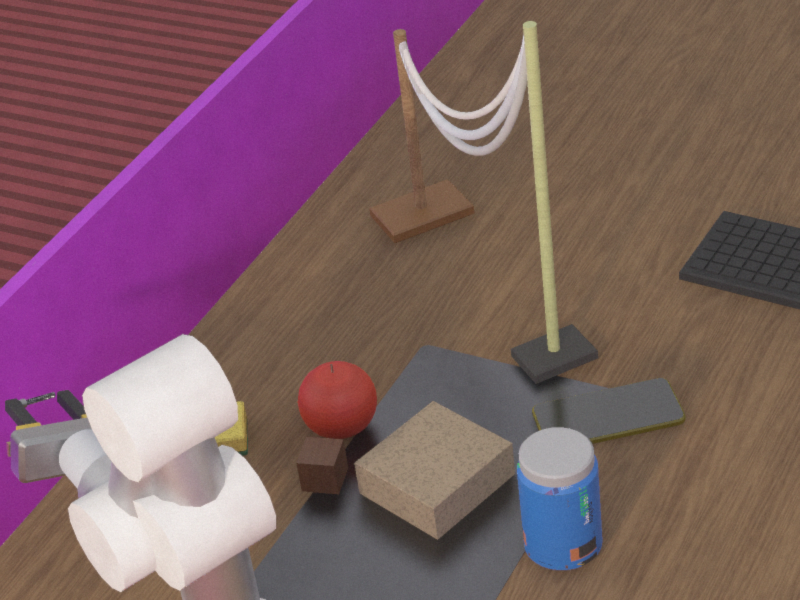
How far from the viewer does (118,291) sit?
2217 mm

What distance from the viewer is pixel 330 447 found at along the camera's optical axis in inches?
73.28

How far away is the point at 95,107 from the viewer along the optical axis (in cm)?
405.9

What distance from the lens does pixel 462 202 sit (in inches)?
87.60

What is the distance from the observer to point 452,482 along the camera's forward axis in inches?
70.67

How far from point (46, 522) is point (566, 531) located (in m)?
0.550

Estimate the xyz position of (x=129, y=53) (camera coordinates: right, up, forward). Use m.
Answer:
(-0.631, 0.575, 4.237)

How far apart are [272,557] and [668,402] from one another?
44.7 centimetres

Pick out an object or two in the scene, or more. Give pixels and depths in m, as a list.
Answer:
- jar [559,498]: 1.680 m
- block [322,465]: 1.842 m

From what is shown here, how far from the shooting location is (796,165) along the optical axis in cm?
223.7

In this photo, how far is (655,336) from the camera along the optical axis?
6.588 feet

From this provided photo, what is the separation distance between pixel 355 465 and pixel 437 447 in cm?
8.5

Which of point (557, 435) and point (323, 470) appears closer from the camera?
point (557, 435)

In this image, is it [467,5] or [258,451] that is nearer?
[258,451]

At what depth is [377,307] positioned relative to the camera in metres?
2.104

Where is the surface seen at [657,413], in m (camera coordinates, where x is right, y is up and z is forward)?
(0.269, -0.118, 1.895)

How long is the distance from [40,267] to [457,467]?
1.866ft

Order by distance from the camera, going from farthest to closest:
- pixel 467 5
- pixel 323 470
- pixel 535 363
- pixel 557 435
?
pixel 467 5
pixel 535 363
pixel 323 470
pixel 557 435
